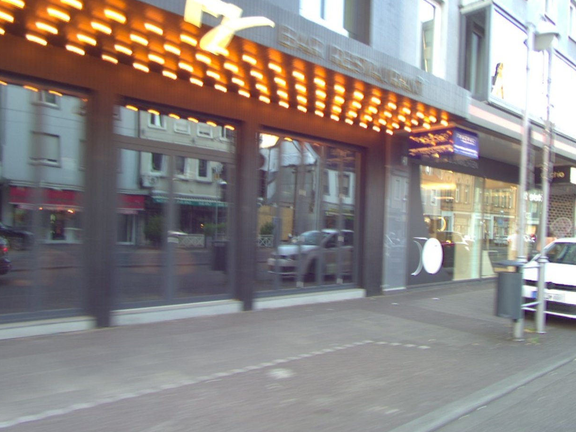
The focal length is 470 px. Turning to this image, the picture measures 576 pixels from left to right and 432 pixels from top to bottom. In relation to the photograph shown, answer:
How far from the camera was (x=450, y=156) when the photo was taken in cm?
1029

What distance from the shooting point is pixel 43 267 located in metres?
5.81

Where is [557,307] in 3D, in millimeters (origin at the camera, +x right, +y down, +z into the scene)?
(4374, 1442, 7792)

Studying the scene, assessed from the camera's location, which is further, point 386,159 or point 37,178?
point 386,159

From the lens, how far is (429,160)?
37.1 ft

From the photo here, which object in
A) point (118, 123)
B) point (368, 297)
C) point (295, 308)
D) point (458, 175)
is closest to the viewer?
point (118, 123)

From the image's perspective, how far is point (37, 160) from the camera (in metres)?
5.60

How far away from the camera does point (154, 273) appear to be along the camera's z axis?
7.70 metres

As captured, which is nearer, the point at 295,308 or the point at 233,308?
the point at 233,308

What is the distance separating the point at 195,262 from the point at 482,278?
9034mm

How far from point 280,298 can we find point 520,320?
399 centimetres

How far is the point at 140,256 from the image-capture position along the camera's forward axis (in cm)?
797

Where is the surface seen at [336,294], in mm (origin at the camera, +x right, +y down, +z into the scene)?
(948, 1473, 9166)

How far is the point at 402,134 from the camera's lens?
1059 centimetres

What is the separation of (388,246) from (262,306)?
3.62 metres

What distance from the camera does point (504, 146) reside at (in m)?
12.0

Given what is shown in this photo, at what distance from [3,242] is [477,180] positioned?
39.9 ft

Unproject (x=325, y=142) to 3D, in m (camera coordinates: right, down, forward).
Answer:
(0.72, -1.37, 9.20)

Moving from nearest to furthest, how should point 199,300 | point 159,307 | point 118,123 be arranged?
point 118,123 < point 159,307 < point 199,300

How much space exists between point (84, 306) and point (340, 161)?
5540 millimetres

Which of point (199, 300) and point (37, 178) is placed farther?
point (199, 300)

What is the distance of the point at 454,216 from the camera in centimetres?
1219

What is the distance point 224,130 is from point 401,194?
15.1 feet
